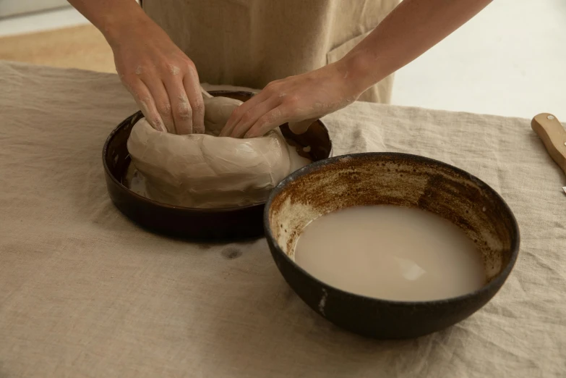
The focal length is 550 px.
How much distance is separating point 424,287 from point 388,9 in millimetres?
657

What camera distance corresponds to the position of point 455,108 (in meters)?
1.97

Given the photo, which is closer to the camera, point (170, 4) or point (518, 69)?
point (170, 4)

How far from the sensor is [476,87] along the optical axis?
2.10m

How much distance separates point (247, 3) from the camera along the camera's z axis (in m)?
0.93

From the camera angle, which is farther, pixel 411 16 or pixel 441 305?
pixel 411 16

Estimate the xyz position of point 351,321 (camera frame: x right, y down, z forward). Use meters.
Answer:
(0.06, 0.13, 0.52)

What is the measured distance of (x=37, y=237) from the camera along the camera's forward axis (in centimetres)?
70

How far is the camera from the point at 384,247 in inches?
24.9

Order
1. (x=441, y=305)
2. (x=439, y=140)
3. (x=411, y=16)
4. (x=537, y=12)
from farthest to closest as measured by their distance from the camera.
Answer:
1. (x=537, y=12)
2. (x=439, y=140)
3. (x=411, y=16)
4. (x=441, y=305)

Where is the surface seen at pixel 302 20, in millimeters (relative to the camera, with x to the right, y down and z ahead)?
(33, -283, 934)

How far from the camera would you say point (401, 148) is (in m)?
0.90

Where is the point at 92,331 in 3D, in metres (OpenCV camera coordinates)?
(-0.20, 0.15, 0.58)

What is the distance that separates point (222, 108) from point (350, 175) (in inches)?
9.3

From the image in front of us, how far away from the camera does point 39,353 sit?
554mm

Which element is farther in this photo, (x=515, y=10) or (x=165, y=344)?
(x=515, y=10)

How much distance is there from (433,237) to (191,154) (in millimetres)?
311

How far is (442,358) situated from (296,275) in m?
0.17

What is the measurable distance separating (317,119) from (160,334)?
1.26 feet

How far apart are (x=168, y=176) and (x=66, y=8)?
6.27 feet

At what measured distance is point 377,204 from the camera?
0.71 meters

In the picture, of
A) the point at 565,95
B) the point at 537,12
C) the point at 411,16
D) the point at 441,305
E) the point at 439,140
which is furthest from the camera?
the point at 537,12

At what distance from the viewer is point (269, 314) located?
0.60m
